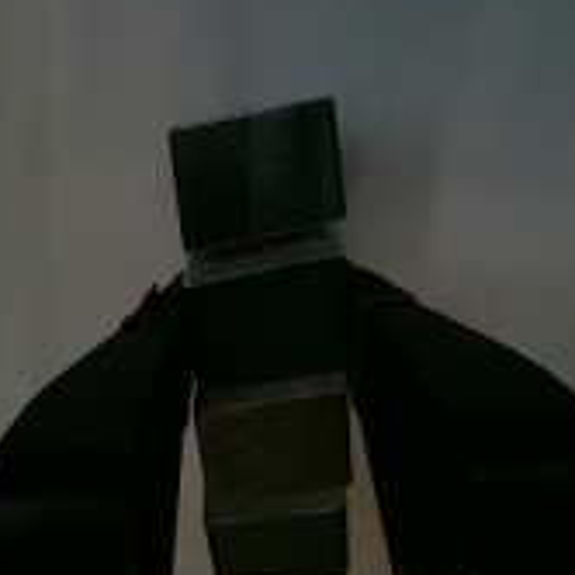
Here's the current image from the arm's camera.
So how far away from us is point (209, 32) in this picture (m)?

I'd say 0.174 m.

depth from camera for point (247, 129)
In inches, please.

It's about 4.5 in away.

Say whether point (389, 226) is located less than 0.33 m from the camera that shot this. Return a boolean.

true

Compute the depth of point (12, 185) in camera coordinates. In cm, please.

Roughly 19.2 cm from the viewpoint.

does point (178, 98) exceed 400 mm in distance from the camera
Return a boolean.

false

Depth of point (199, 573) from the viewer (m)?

Close to 0.213 m.

